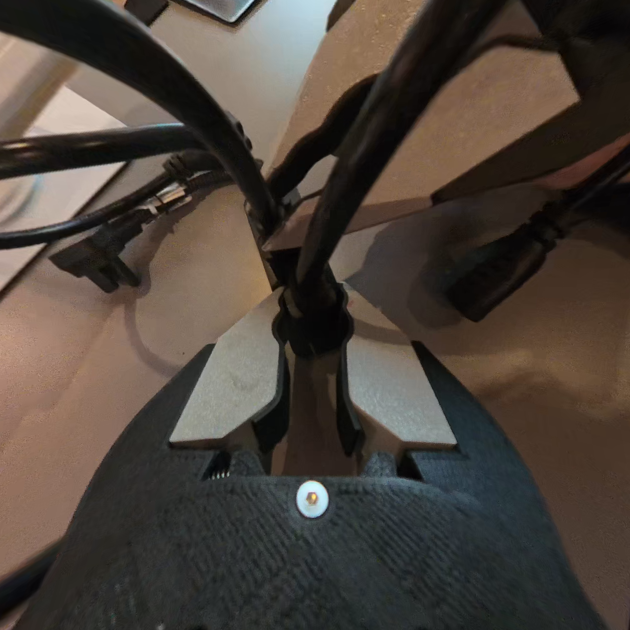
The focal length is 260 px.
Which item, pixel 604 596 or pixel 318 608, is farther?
pixel 604 596

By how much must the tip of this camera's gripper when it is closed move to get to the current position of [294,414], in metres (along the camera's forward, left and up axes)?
(0.012, 0.012, -0.077)

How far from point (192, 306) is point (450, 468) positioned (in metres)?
0.18

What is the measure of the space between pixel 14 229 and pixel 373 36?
30.1cm

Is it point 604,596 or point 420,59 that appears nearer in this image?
point 420,59

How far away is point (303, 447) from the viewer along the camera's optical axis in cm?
15.9

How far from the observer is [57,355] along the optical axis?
0.627ft

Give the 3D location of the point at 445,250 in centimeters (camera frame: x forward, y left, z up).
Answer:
(18.0, -8.9, 4.4)

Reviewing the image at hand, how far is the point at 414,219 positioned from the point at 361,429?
16.4 cm

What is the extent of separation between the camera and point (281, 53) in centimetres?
24.1

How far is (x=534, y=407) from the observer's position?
15.1 cm

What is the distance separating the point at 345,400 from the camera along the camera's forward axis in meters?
0.07

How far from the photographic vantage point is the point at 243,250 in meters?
0.20

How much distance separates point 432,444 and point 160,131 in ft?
0.39

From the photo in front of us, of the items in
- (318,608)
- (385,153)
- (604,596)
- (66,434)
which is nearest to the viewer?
(318,608)

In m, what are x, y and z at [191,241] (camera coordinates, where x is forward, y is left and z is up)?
(0.203, 0.095, 0.057)

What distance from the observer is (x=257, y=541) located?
45 mm

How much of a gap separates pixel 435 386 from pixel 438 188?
0.06 metres

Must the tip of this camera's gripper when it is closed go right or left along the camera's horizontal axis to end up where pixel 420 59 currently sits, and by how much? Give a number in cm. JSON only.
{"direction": "right", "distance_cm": 1.7}

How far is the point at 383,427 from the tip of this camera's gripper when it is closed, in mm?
98

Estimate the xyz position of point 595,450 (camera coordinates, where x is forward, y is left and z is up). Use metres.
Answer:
(0.143, -0.152, -0.073)

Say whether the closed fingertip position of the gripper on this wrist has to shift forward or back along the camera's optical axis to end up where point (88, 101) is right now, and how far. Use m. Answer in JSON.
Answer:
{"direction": "forward", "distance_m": 0.094}

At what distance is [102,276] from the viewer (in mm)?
182

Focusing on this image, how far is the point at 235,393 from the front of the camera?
0.07 m

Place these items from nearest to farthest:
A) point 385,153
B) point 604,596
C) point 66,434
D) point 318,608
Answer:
1. point 318,608
2. point 385,153
3. point 604,596
4. point 66,434

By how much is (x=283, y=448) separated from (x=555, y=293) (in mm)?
193
